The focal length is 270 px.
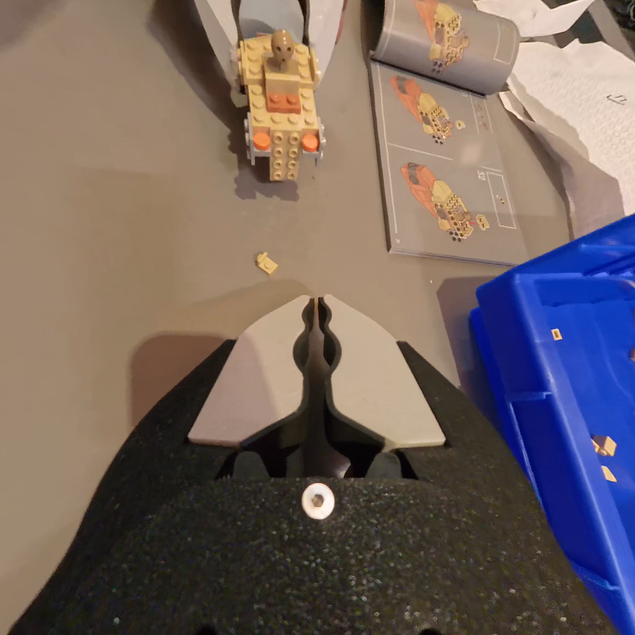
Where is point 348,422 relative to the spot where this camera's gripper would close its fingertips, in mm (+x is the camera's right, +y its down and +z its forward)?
(8, 36, -76)

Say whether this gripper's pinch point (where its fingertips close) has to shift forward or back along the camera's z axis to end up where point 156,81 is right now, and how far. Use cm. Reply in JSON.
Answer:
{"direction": "forward", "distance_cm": 3.0}

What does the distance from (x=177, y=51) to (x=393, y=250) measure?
0.205 m

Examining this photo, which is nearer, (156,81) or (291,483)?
(291,483)

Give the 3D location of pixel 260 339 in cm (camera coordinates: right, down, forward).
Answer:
(-2.1, 0.8, 9.6)

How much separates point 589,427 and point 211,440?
0.829ft

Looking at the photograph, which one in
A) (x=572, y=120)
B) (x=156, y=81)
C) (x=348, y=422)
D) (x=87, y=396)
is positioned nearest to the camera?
(x=348, y=422)

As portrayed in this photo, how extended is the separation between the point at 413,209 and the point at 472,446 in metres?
0.179

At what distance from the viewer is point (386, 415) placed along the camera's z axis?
7.0 centimetres

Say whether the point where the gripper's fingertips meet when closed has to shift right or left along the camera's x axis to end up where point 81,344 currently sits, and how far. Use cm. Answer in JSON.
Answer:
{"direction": "left", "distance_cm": 11.0}

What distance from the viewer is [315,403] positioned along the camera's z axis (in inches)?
5.74

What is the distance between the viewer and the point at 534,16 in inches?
11.64

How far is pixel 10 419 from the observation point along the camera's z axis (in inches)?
4.36

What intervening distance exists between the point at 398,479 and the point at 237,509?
0.104ft

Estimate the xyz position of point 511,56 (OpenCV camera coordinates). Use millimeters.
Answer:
(170, -229, 233)

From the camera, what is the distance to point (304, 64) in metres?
0.134

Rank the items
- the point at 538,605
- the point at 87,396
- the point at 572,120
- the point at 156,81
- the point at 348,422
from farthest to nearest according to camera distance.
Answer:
the point at 572,120 > the point at 156,81 > the point at 87,396 > the point at 348,422 > the point at 538,605

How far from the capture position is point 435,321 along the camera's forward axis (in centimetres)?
18.1

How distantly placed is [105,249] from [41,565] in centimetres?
13.6

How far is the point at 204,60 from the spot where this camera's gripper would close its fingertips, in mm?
197

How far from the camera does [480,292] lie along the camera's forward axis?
0.519 ft

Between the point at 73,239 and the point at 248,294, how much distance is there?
9.1 cm

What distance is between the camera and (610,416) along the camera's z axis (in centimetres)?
19.4

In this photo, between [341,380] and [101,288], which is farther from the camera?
[101,288]

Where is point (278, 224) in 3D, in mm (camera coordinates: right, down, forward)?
(-25, -60, 170)

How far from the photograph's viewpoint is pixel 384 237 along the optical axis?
190 millimetres

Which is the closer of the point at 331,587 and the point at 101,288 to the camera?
the point at 331,587
